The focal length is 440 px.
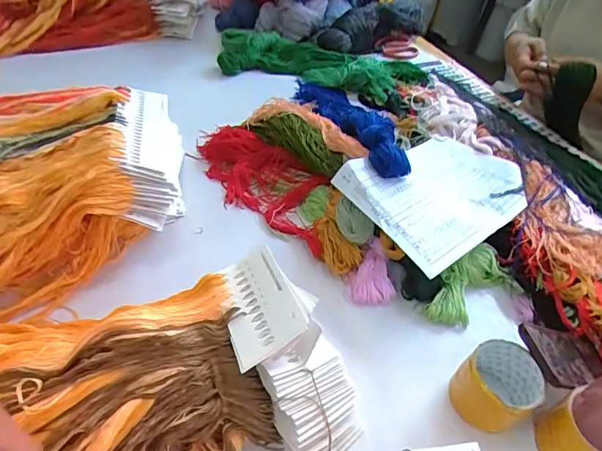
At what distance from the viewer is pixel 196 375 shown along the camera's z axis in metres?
0.430

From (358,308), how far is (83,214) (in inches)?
15.09

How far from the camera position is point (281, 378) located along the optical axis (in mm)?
433

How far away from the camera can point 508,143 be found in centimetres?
78.2

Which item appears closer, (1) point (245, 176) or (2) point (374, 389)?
(2) point (374, 389)

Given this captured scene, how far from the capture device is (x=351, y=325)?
607mm

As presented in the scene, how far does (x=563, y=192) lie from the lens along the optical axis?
726mm

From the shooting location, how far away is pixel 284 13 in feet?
3.400

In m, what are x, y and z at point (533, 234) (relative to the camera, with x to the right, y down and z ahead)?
(0.348, 0.014, 0.666)

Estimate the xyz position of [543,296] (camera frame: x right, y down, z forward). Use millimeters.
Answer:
(341, 100, 624)

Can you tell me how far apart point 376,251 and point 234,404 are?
307mm

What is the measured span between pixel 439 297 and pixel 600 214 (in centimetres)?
33.4

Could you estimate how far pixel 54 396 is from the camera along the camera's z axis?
414 mm

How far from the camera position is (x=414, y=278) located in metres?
0.636

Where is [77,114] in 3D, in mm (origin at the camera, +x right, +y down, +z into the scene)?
(-341, -169, 677)

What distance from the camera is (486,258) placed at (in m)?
0.657

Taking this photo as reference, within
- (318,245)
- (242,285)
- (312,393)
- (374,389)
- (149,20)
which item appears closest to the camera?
(312,393)

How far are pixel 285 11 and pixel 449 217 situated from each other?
0.674 metres

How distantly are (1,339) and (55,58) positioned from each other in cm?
73.5

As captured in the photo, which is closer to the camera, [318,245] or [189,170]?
[318,245]

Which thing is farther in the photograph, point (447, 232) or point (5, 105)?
point (5, 105)

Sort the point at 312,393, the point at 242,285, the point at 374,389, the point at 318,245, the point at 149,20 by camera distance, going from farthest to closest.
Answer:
1. the point at 149,20
2. the point at 318,245
3. the point at 374,389
4. the point at 242,285
5. the point at 312,393

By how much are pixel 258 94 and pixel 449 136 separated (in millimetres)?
492
